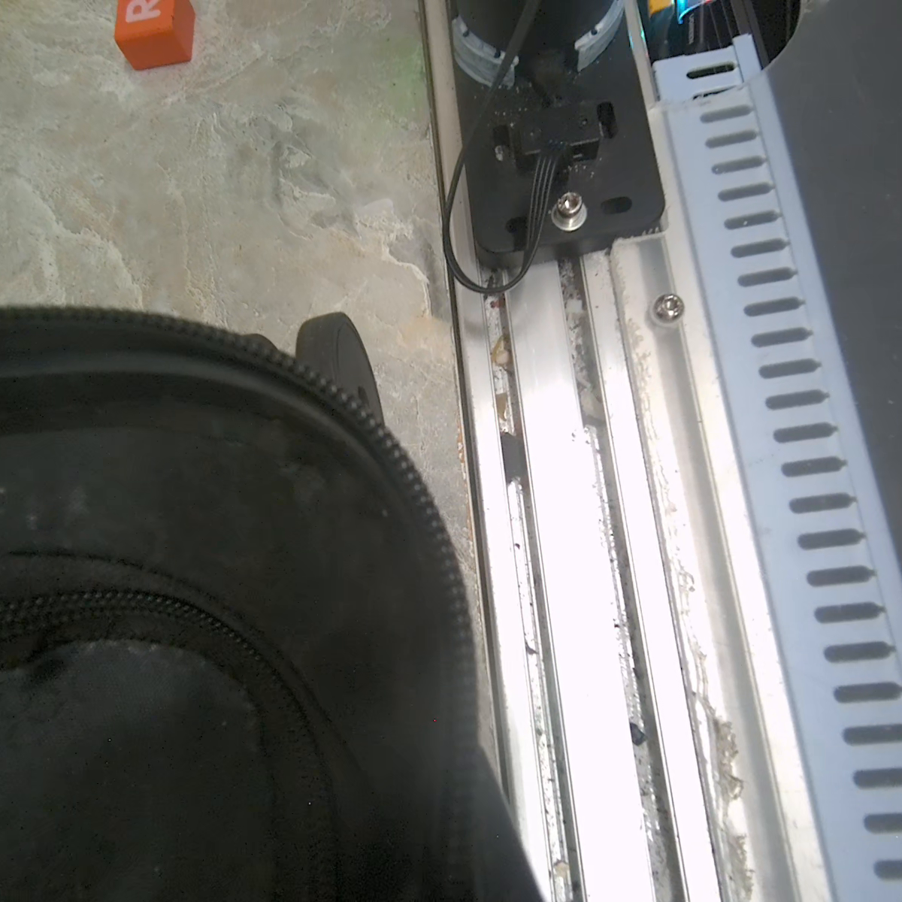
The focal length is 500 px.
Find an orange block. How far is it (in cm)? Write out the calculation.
Position in the image: (150, 32)
Opposite edges: (115, 34), (192, 34)
Apparent size = 192 - 115 = 77 px
Physical size ≈ 3.4 cm
Distance = focal length × physical size / apparent size = 500 × 3.4 / 77 = 22.1 cm
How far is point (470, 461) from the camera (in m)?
0.184
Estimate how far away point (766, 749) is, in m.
0.149
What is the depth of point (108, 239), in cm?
22.6
